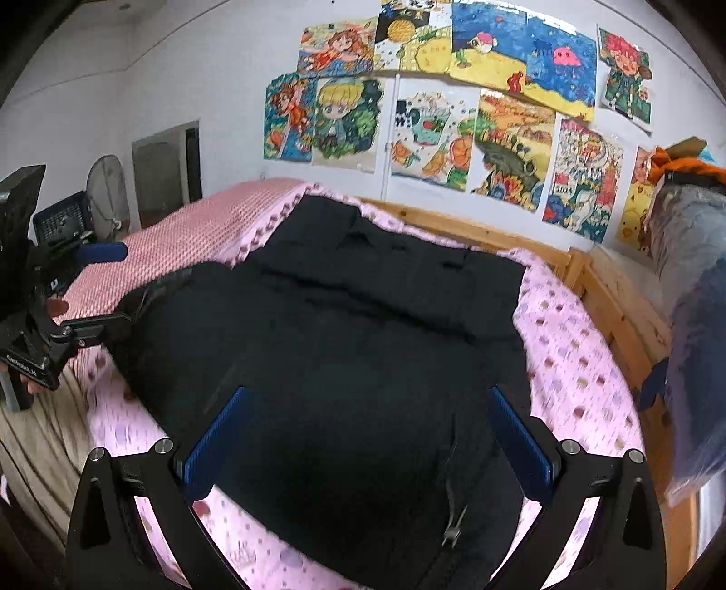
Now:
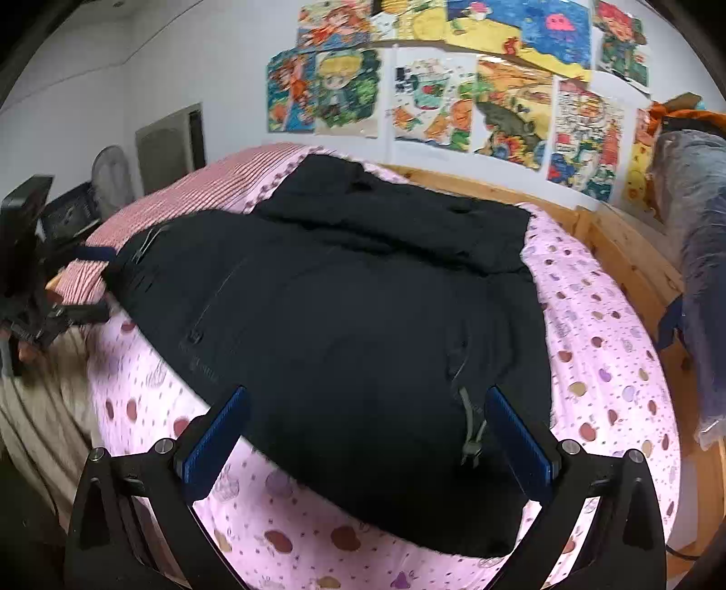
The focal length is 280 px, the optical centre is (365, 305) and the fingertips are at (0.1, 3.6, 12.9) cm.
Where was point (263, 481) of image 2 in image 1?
[278, 556]
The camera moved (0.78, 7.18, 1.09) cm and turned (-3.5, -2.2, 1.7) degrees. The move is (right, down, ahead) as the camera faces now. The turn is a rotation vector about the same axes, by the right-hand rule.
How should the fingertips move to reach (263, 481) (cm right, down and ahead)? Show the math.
Match in image 1: (278, 556)
Lens distortion: too large to triangulate
Depth by eye ~ 13.7 cm
Right of the camera ~ -6.2 cm
Down from the camera ~ 10.7 cm
Offset = (right, down, depth) - fingertips = (-6.2, 10.7, 13.7) - (0.1, 3.6, 12.9) = (-6.3, 7.1, 0.8) cm
Between the fingers? no
